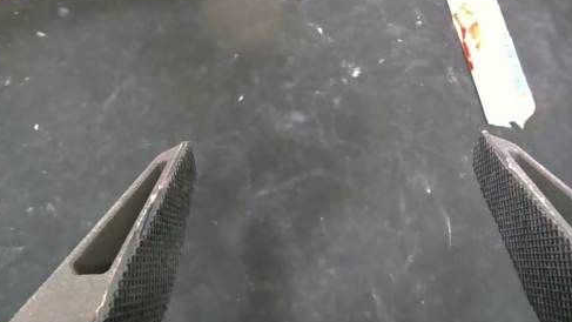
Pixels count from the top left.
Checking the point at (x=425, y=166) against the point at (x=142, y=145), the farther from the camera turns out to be the point at (x=425, y=166).
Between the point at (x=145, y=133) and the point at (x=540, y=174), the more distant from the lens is the point at (x=145, y=133).
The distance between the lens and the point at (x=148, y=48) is 215 mm.
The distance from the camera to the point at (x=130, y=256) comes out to 83 mm.
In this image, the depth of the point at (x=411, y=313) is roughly 208 mm.
